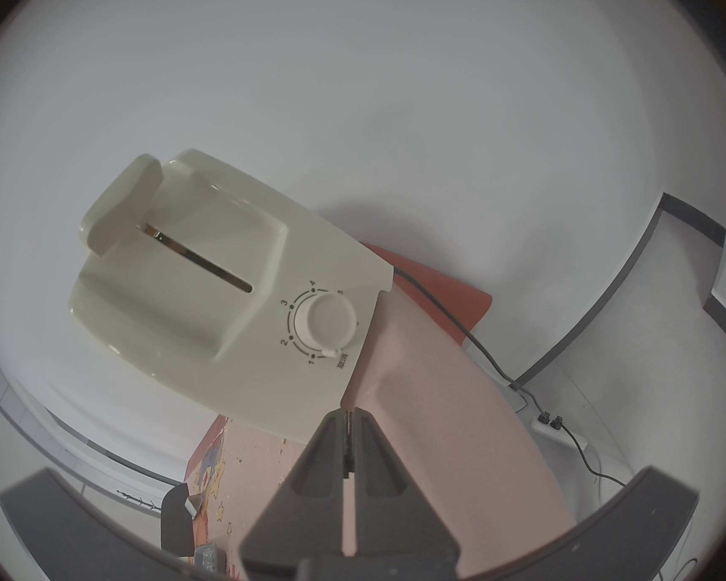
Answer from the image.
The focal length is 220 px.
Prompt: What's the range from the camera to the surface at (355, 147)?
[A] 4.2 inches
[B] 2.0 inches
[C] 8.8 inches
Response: C

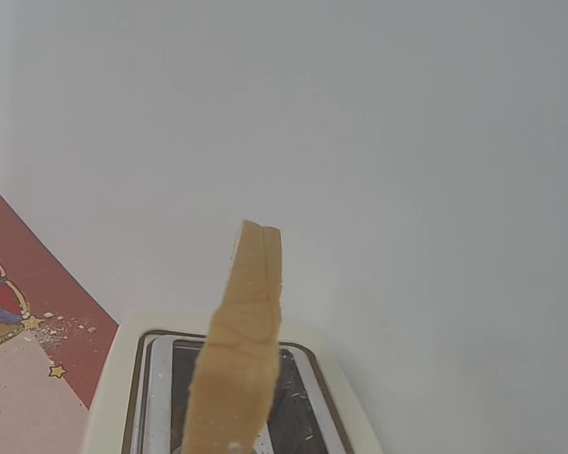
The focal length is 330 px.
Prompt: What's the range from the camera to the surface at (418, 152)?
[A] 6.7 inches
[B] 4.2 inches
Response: A

